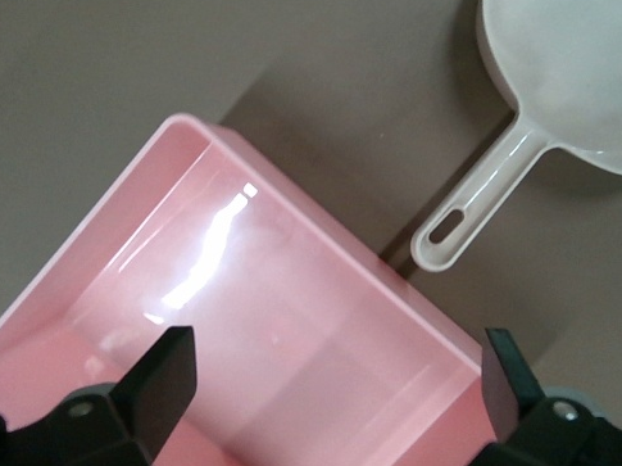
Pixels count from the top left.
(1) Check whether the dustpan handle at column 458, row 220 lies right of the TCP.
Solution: yep
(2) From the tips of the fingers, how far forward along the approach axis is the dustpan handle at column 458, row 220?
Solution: 18.4 cm
